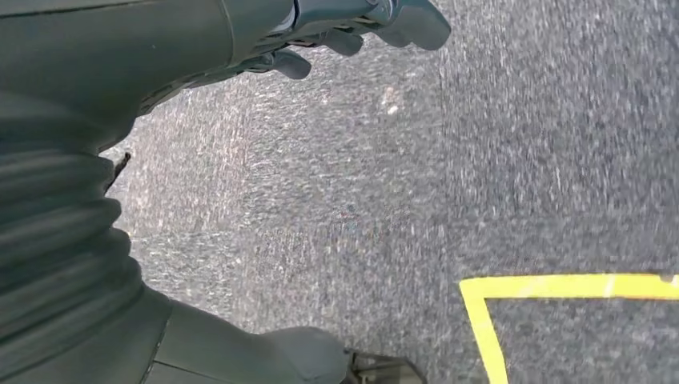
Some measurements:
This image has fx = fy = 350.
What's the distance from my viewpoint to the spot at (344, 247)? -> 43.6 centimeters
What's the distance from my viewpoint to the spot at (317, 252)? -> 44.9 centimeters
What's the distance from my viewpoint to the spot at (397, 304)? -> 39.9 centimeters
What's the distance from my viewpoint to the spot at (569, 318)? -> 33.4 centimeters
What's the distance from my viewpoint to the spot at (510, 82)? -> 40.0 centimeters
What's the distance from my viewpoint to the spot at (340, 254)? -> 43.7 centimeters
